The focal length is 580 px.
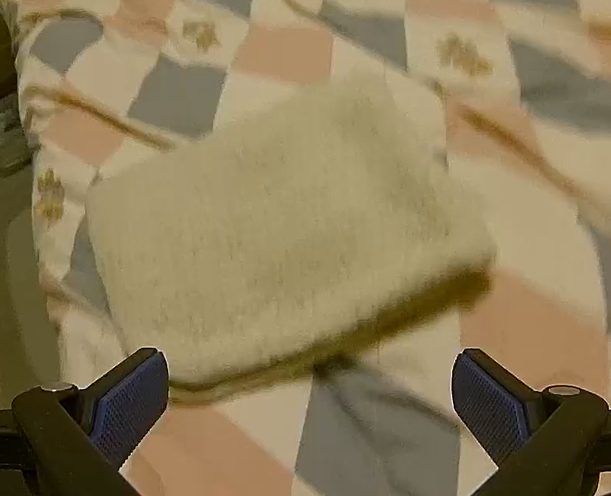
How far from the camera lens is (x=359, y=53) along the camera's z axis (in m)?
0.650

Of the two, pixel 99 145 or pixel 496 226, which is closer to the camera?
pixel 496 226

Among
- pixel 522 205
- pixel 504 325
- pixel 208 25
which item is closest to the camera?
pixel 504 325

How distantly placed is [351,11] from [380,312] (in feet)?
1.557

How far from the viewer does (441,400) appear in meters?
0.392

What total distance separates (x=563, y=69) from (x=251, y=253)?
16.38 inches

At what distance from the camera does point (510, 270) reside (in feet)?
1.431

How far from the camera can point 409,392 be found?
15.89 inches

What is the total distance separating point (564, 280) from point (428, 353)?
12.7 centimetres

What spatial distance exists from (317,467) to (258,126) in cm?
27.6

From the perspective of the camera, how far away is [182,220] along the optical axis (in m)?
0.454

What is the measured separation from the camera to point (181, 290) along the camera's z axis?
0.429 m

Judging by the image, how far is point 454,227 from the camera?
1.337 ft

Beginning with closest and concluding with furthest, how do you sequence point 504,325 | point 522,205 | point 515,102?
point 504,325 → point 522,205 → point 515,102

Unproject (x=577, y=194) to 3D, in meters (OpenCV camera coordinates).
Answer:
(0.248, -0.048, 0.490)

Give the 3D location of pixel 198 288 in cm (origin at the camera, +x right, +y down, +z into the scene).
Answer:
(-7.9, 3.0, 42.8)

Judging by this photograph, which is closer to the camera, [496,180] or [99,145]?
[496,180]

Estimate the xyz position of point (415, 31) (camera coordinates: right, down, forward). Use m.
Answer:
(0.132, -0.261, 0.663)

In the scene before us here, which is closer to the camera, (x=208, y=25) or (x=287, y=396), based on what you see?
(x=287, y=396)

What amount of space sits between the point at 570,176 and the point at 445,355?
22.3 centimetres

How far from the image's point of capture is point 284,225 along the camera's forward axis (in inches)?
17.15

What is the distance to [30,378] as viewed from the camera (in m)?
1.096

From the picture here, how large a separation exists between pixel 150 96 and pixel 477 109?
373 millimetres
